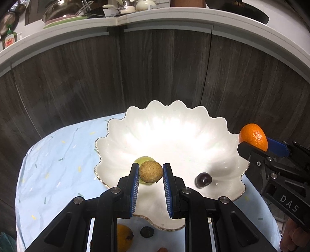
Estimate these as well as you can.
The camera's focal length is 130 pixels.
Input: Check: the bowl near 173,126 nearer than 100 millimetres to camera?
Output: no
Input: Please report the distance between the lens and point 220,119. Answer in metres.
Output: 0.269 metres
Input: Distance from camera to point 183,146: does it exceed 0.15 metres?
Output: yes
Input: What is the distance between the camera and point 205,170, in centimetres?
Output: 23.4 centimetres
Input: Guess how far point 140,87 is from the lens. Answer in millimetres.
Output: 531 millimetres
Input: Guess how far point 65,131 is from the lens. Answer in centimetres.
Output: 31.7 centimetres
